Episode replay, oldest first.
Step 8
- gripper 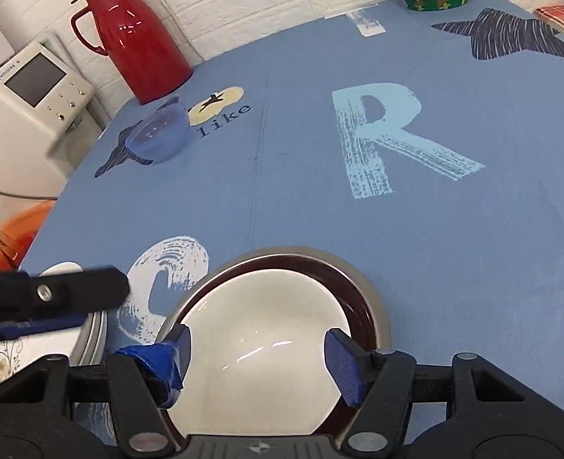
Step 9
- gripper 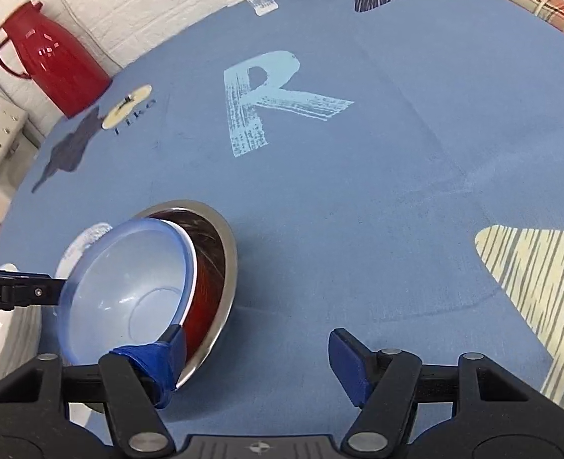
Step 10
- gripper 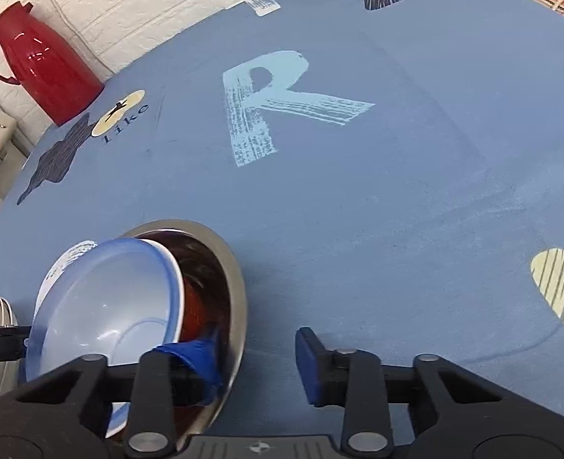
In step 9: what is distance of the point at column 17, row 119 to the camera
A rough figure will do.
roughly 29 in
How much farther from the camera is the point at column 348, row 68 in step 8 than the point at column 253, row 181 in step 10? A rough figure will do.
9 in
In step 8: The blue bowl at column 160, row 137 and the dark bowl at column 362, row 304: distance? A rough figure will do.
roughly 15 in
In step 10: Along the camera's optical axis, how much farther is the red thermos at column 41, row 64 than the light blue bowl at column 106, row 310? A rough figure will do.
roughly 16 in
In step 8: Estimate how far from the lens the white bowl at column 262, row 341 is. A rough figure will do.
roughly 8 in
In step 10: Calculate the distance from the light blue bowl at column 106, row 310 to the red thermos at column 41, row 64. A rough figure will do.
roughly 27 in
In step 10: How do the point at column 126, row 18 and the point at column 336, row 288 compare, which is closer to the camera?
the point at column 336, row 288
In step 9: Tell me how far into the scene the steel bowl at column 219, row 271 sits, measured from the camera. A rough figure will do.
roughly 8 in
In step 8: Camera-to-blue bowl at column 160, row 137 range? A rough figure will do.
roughly 19 in
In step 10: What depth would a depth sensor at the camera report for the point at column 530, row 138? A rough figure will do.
roughly 8 in
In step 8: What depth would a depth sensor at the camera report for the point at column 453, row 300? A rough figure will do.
roughly 9 in
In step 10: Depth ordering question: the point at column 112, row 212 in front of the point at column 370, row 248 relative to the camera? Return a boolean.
false
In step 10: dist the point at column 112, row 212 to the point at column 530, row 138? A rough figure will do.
roughly 14 in
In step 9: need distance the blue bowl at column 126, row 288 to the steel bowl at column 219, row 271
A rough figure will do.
roughly 3 in
